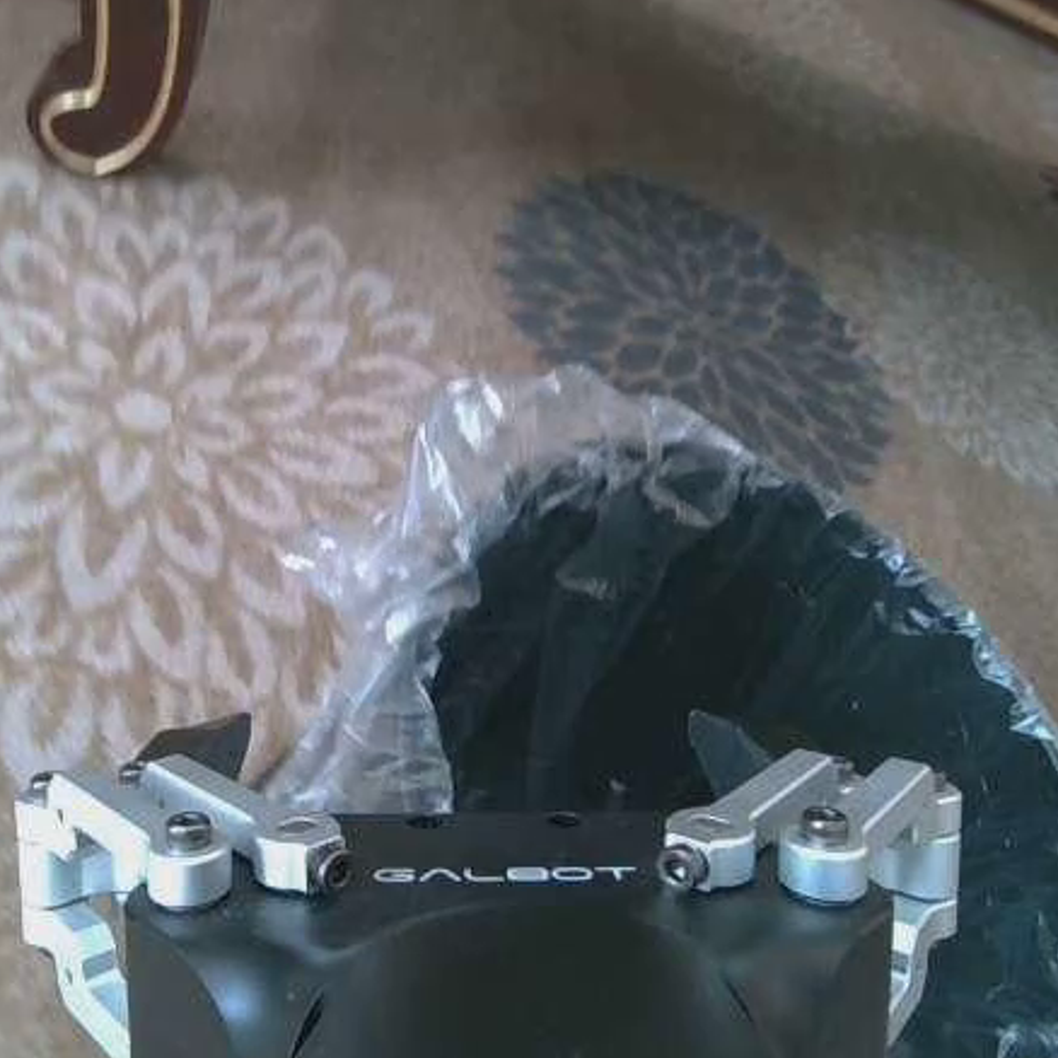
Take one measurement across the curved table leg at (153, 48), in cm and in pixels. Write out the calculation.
True span ~ 6.9 cm
Endpoints: (80, 30), (197, 60)
Span in the image = sqrt((197 - 80)**2 + (60 - 30)**2) = 121 px
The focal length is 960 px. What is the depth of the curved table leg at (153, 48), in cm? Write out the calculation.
Depth = focal length * true span / span in the image = 960 * 6.9 / 121 = 54.7 cm
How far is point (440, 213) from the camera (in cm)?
74.8
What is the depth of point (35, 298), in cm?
56.1
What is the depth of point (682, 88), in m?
1.023
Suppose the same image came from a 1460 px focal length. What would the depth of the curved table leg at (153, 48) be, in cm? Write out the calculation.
Depth = focal length * true span / span in the image = 1460 * 6.9 / 121 = 83.3 cm
